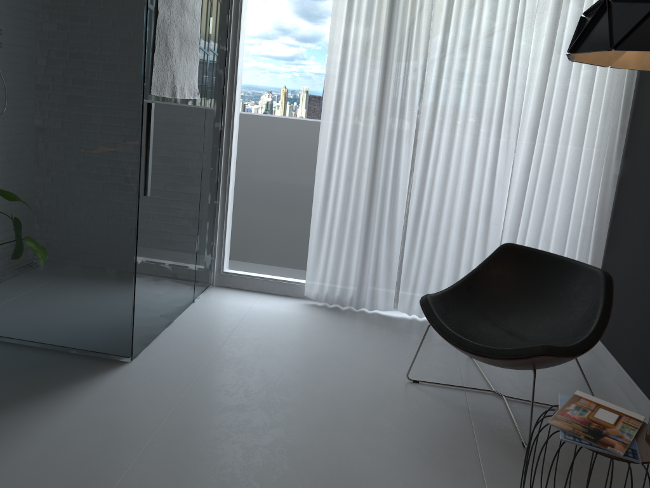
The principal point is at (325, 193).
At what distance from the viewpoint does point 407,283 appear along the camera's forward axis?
3.66 m

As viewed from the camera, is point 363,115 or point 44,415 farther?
point 363,115

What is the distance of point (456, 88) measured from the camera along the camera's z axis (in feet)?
11.3

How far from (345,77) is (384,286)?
4.50 feet

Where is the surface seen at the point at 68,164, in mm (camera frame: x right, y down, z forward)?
(-1215, -137, 2654)

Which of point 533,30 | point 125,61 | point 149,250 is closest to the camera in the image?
point 125,61

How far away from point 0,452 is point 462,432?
6.00ft

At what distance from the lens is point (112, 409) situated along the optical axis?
2.36 m

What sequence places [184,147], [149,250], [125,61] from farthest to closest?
[184,147]
[149,250]
[125,61]

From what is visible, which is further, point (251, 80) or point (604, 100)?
point (251, 80)

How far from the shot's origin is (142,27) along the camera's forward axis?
2500mm

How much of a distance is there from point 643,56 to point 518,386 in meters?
1.81

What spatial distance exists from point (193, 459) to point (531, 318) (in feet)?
5.81

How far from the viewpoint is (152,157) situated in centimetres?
272

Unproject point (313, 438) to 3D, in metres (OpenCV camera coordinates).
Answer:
(-0.05, 1.00, 2.30)

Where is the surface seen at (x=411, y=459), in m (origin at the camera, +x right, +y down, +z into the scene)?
(0.34, 1.05, 2.23)

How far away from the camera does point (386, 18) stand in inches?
137

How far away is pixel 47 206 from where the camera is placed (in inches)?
106

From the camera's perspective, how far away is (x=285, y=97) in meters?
3.73

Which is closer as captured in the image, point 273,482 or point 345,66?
point 273,482

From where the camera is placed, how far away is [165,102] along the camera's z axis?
2799mm

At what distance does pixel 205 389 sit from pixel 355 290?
4.62 feet

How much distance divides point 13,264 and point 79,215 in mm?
453
